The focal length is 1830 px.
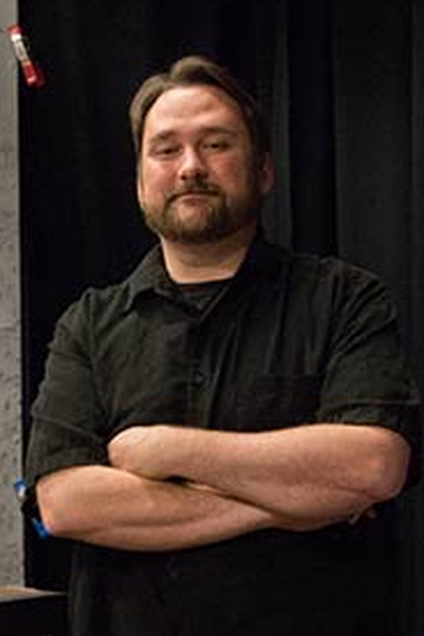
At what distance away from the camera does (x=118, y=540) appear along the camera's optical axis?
228cm

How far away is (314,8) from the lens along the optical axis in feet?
14.7

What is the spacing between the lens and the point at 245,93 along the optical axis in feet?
7.92

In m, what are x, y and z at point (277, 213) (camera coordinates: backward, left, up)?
(-4.52, -0.16, 0.26)

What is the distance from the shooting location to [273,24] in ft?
14.9

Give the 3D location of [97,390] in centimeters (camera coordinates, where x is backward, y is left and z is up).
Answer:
(-241, 15, -10)

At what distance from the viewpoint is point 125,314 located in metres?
2.43

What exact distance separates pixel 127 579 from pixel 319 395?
1.11 feet

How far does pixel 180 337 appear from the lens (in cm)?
236

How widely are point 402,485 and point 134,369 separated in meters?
0.38

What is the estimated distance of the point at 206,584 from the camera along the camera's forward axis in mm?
2261

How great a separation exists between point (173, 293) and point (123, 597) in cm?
40

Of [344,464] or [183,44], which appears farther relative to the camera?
[183,44]

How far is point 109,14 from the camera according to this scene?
14.9 feet

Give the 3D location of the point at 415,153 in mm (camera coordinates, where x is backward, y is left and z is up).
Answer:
(-4222, -464, 374)

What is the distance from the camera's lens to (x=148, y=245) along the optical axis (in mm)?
4555

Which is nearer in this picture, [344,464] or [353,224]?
[344,464]

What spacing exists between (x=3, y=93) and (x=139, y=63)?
67 centimetres

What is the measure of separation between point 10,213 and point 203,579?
5.93 feet

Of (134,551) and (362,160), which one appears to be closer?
(134,551)

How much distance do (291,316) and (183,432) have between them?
22 centimetres
